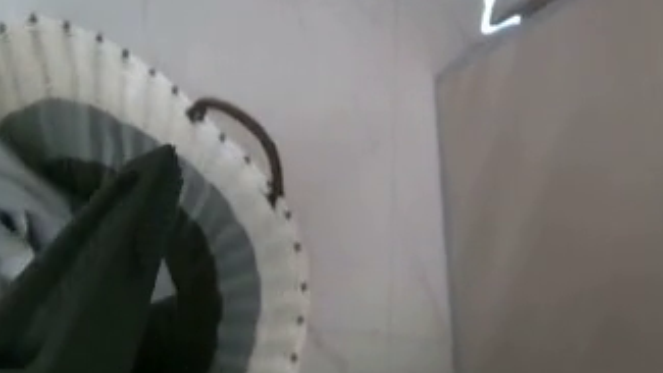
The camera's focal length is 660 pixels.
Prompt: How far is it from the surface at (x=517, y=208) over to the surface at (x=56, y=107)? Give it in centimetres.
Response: Approximately 81.5cm.

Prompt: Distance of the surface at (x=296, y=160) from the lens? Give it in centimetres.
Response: Approximately 133.5cm.

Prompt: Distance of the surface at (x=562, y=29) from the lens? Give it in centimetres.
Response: Approximately 123.8cm.

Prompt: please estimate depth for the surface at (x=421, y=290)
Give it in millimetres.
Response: Approximately 1351mm.

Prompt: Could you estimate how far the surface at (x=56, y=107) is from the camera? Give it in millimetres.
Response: Approximately 877mm.

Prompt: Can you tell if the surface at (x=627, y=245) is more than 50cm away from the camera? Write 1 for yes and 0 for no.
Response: 1

